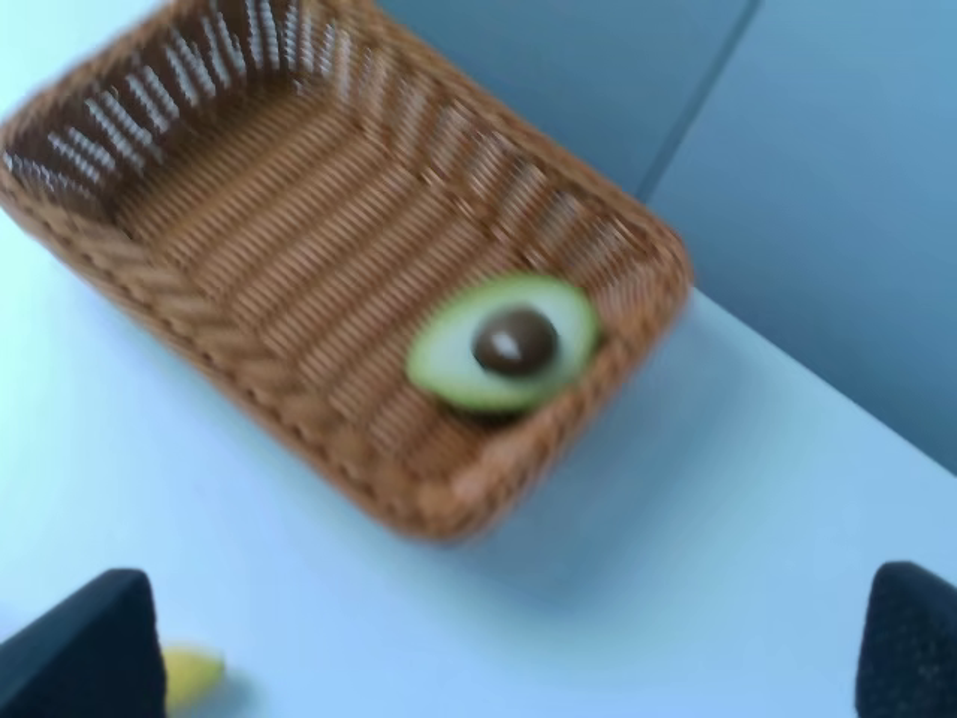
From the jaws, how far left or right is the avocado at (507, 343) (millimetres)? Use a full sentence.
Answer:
The side-to-side move that centers the gripper on the avocado at (507, 343) is 17 millimetres right.
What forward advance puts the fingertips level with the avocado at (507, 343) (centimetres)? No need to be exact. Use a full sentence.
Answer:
The gripper's remaining advance to be level with the avocado at (507, 343) is 28 centimetres.
